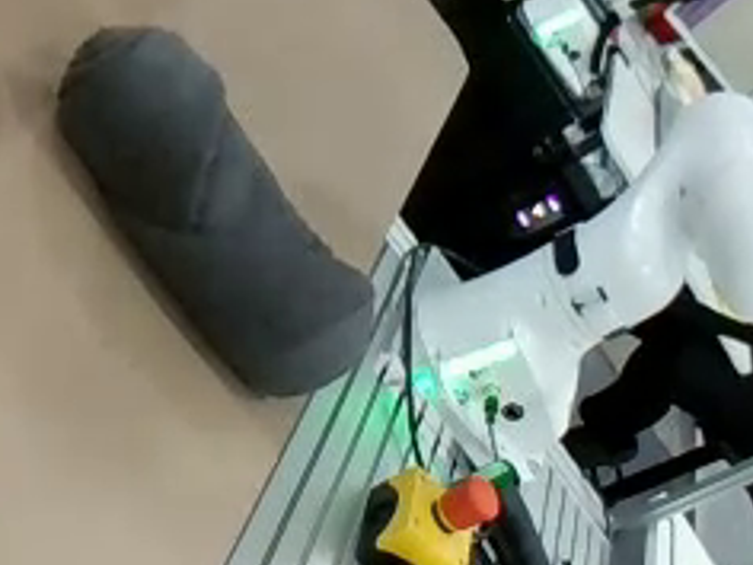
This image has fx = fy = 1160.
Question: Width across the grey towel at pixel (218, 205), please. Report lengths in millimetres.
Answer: 82

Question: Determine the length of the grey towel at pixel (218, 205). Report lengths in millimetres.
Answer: 208

